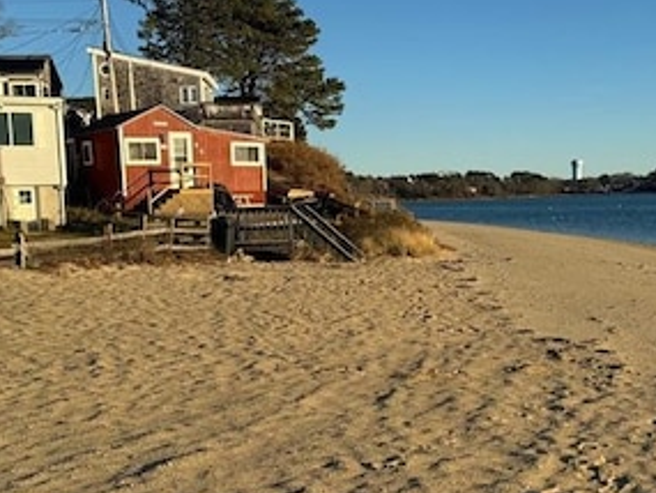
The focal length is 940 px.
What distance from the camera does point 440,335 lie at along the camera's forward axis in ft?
44.5

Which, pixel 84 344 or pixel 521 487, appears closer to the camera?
pixel 521 487

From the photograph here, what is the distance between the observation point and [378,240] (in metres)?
29.6

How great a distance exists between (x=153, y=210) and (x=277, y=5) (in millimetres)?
33083

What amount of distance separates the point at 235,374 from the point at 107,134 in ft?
87.3

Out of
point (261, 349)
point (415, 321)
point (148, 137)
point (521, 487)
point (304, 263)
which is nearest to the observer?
point (521, 487)

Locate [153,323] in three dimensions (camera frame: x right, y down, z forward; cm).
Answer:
(-266, 120, 1472)

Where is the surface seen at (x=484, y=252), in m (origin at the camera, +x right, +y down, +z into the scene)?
(5.93, 0.23, 35.04)

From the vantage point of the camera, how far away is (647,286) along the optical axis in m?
22.1

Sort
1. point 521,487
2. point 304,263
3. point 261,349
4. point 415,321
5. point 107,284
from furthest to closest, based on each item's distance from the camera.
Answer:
1. point 304,263
2. point 107,284
3. point 415,321
4. point 261,349
5. point 521,487

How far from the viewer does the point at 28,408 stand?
9.22 metres

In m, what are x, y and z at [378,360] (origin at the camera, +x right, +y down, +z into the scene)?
(0.64, 1.42, 11.61)

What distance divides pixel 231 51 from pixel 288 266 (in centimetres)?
3911

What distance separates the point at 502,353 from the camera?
1196cm

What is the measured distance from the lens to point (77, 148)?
124 ft

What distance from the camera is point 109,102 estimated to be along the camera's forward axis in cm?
4761

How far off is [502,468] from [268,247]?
21.4 metres

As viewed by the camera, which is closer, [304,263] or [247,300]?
[247,300]

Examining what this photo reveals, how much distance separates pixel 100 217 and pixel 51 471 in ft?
89.9

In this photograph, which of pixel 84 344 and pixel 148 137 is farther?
pixel 148 137

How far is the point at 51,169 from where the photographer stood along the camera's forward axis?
33027mm

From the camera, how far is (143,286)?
19.6 meters

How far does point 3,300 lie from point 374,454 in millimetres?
11464
